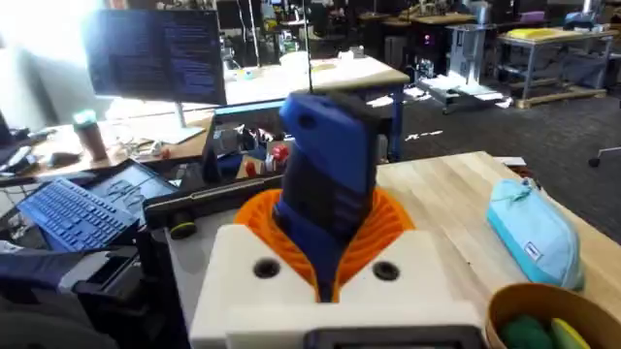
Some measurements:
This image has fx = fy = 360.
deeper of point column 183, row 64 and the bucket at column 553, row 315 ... point column 183, row 64
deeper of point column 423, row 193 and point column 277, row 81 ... point column 277, row 81
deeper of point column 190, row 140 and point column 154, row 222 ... point column 190, row 140
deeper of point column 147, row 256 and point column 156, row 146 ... point column 156, row 146
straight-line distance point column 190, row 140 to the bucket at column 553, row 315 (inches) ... 50.7
